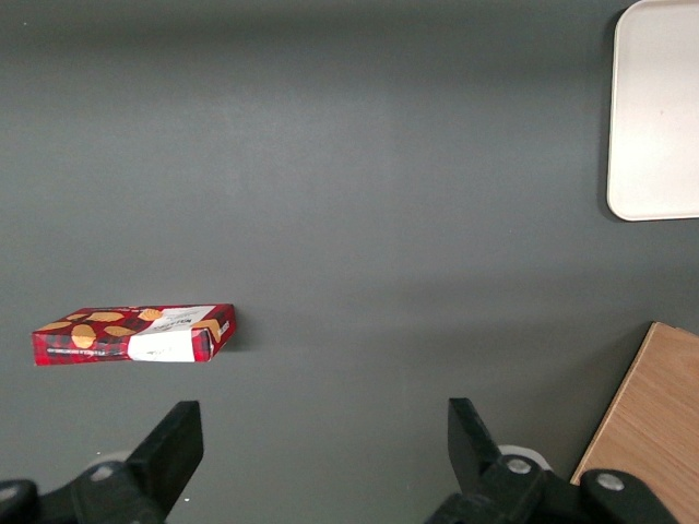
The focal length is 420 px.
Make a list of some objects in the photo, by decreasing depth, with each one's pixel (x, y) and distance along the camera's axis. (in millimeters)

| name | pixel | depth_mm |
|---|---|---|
| white plastic tray | [653, 173] | 538 |
| brown wooden board | [649, 430] | 513 |
| red cookie box | [197, 332] | 466 |

